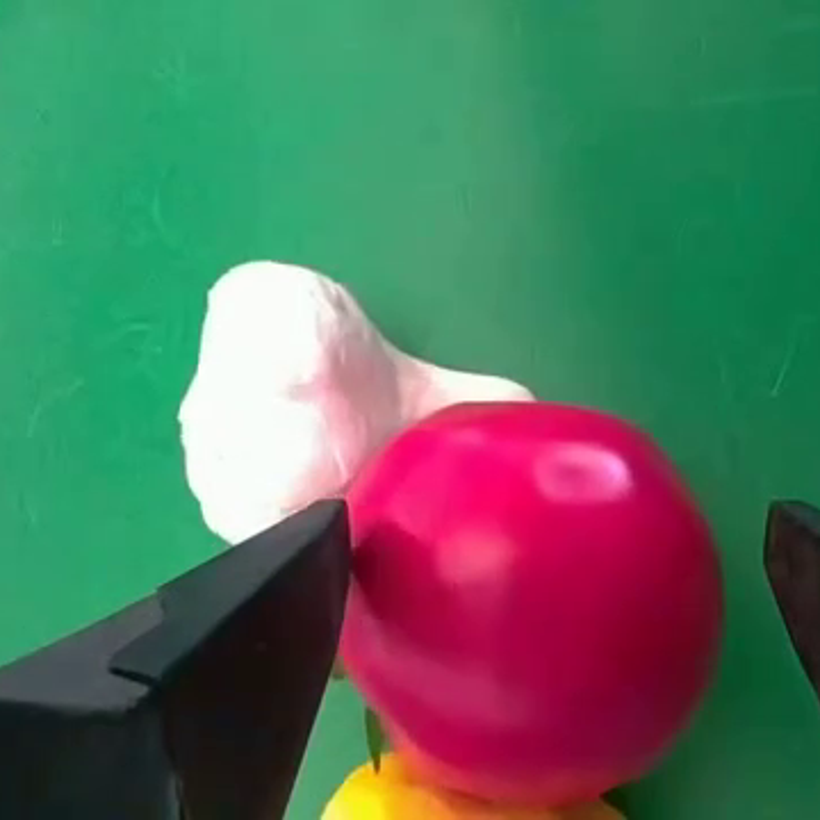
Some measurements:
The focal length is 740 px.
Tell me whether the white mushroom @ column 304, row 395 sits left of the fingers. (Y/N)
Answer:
Y.
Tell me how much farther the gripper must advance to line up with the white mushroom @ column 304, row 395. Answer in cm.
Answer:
3.7 cm ahead.
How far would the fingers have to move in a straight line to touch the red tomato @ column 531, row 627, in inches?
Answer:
Around 0.5 in to the red tomato @ column 531, row 627.
